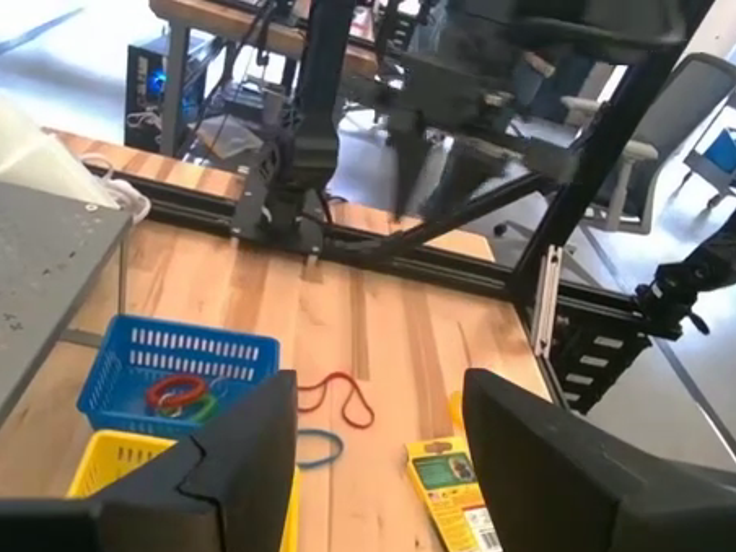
If I pad the canvas so the yellow basket seen at (119, 450) ends up centred, which side needs no padding, right or left?
(A) left
(B) right
(B) right
Turning the camera which way, right or left, would fail to move the yellow basket seen at (119, 450) toward the centre of the frame?
(A) left
(B) right
(B) right
